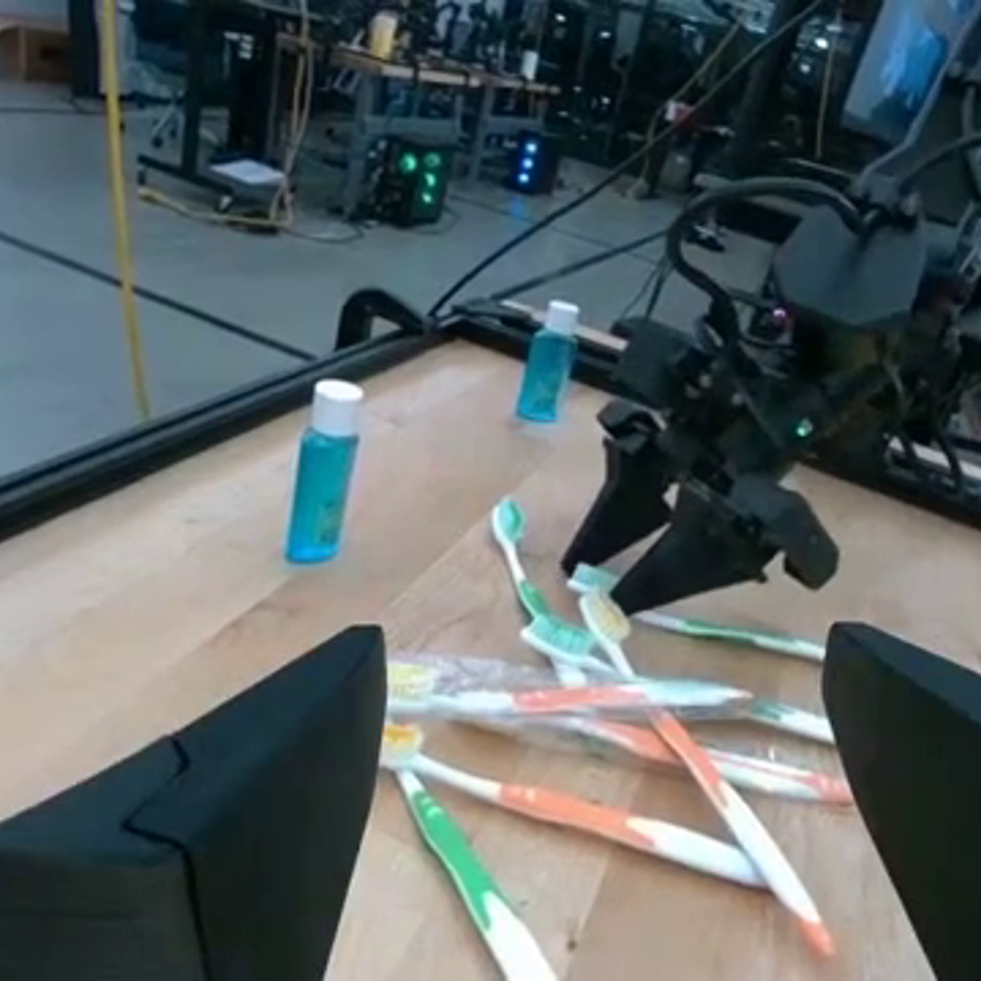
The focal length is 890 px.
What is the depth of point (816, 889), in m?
0.34
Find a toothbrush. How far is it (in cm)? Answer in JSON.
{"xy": [655, 835], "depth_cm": 32.8}
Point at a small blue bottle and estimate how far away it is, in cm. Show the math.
Location: (333, 431)
Edge pixels: (307, 562), (340, 382)
Size in the image = √((340 - 307)² + (562 - 382)²) = 183 px
True size ≈ 9.3 cm
Distance from the camera = focal length · true size / size in the image = 890 · 9.3 / 183 = 45.2 cm
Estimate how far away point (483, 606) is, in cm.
44.8
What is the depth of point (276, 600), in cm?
41.2
